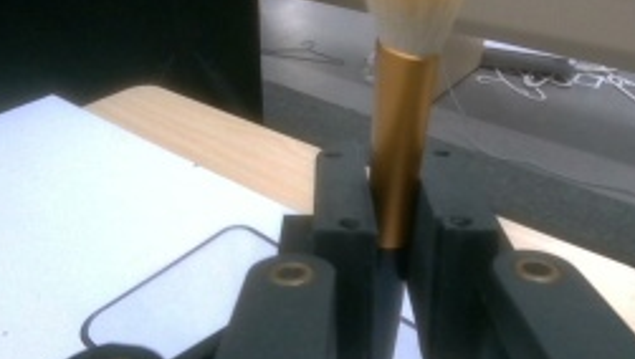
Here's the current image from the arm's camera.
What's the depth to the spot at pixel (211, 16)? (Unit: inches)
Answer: 51.4 in.
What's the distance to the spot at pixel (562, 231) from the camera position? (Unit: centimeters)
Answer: 135.9 cm.
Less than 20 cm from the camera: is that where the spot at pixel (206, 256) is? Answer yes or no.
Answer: No.
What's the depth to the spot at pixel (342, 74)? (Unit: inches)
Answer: 82.4 in.
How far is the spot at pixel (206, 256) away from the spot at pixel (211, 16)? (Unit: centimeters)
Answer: 108.9 cm.
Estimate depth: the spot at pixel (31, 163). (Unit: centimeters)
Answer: 41.3 cm.
